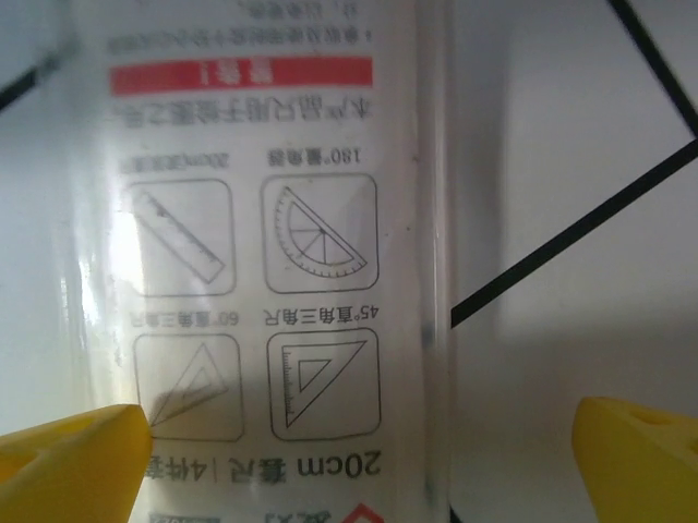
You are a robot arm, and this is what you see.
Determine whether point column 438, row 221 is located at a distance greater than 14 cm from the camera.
No.
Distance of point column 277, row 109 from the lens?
The depth of point column 277, row 109 is 9.0 cm.
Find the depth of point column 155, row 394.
Point column 155, row 394 has a depth from the camera of 9.5 cm.
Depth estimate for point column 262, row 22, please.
The picture puts point column 262, row 22 at a depth of 8.9 cm.
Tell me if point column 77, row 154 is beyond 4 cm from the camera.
Yes.
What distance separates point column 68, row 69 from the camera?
In camera coordinates, point column 68, row 69 has a depth of 9.5 cm.
